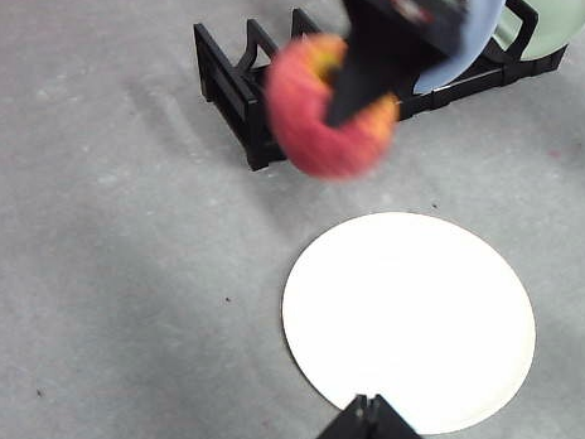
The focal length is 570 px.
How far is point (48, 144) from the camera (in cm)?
53.5
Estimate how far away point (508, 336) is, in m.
0.470
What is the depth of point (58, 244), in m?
0.476
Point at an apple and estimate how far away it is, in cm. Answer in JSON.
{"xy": [320, 106], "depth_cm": 31.6}
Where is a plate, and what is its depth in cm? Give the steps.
Pixel: (410, 322)
Edges: (287, 281), (532, 359)
Span in the image = sqrt((532 - 287)**2 + (359 - 281)**2) = 257 px
True span ~ 20.9 cm
Distance = focal length * true span / span in the image = 570 * 20.9 / 257 = 46.4 cm
